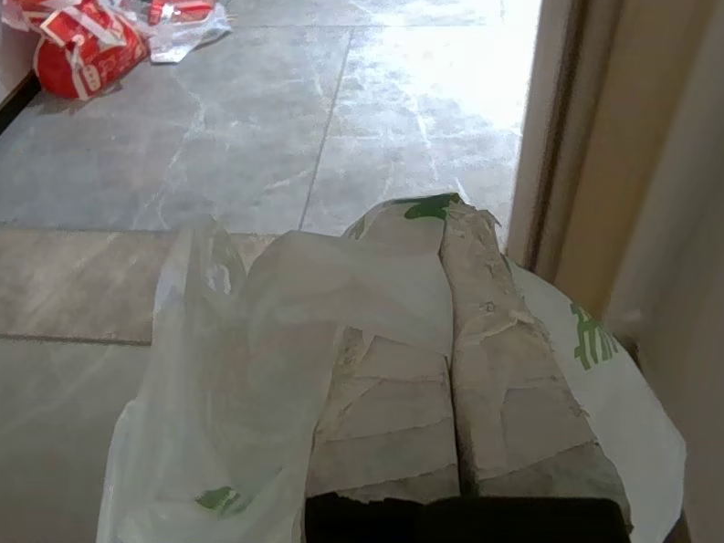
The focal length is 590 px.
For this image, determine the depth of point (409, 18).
5.3 feet
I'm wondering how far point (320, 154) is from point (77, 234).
1.6 feet
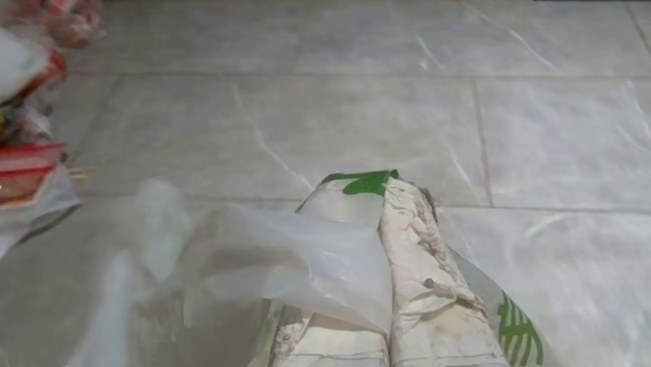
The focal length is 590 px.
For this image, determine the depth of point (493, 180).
3.6 feet
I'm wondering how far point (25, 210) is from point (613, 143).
3.6 feet
